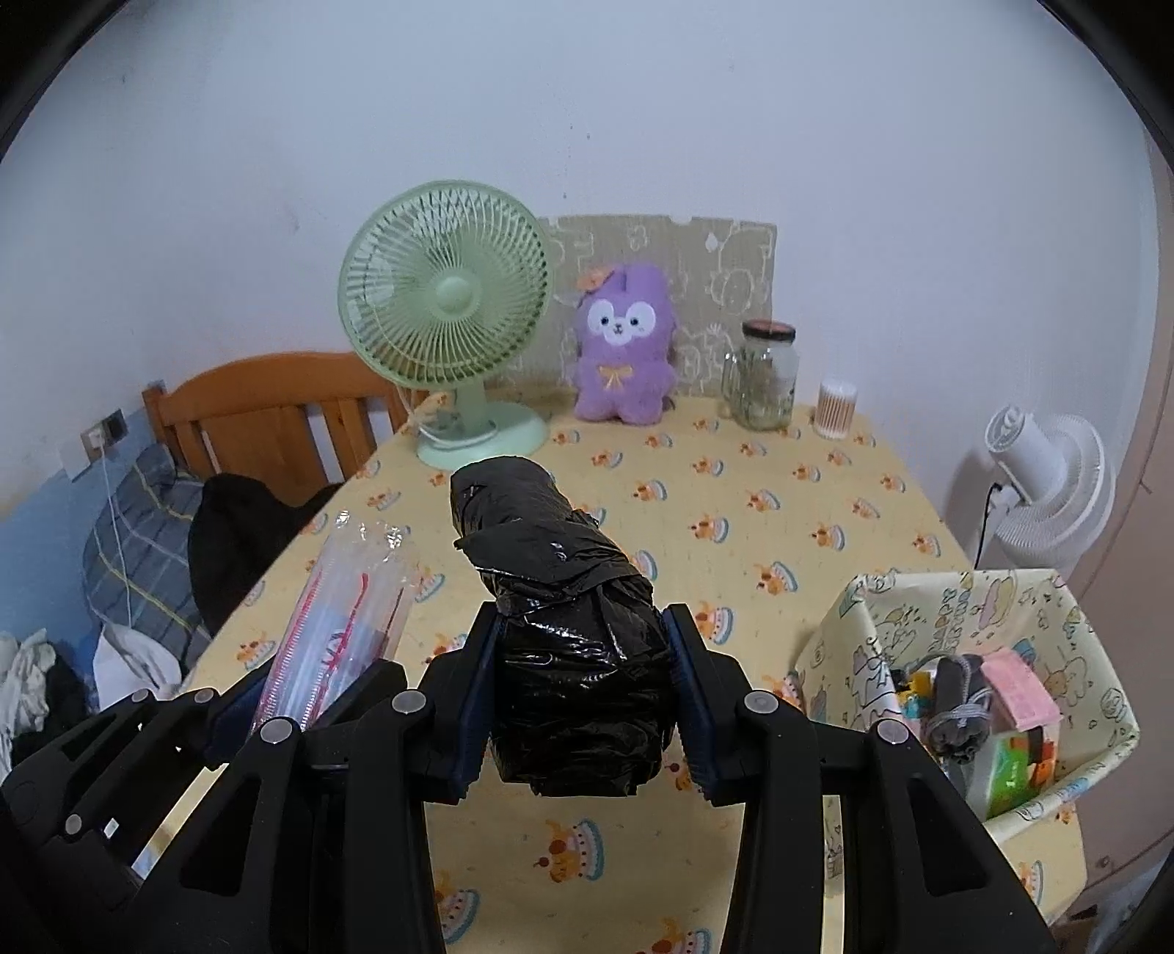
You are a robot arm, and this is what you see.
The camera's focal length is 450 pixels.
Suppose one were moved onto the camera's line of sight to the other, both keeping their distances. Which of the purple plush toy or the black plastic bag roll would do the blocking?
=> The black plastic bag roll.
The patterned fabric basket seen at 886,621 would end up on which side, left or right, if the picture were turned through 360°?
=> Right.
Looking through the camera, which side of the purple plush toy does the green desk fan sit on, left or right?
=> Left.
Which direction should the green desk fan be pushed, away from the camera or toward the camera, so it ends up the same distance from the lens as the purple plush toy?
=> Away from the camera.
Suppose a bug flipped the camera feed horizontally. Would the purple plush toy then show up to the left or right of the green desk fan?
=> Left.
